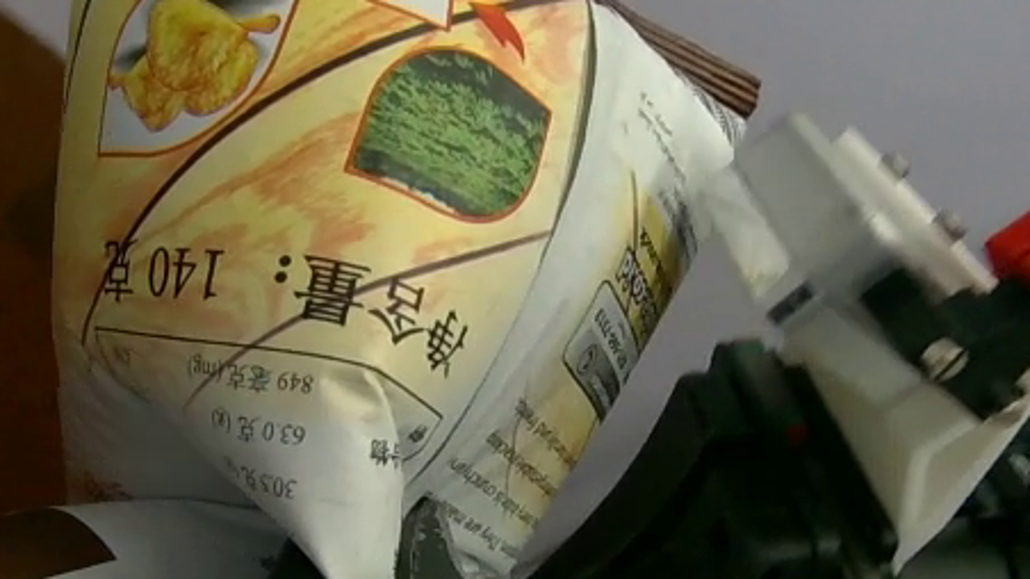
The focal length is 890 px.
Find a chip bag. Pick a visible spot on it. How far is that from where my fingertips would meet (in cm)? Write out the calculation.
Where the fingertips would meet: pixel (385, 505), depth ≈ 14.8 cm
Chip bag: pixel (386, 169), depth ≈ 11.9 cm
Ahead = object depth - fingertip depth = 11.9 - 14.8 = -2.9 cm
Right of the fingertips ≈ 0.2 cm
Down from the fingertips ≈ -5.0 cm
Straight-line distance = √(ahead² + right² + down²) = √((-2.9)² + 0.2² + (-5.0)²) = 5.8 cm
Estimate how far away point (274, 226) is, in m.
0.115
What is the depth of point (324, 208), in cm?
11.6
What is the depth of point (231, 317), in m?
0.113
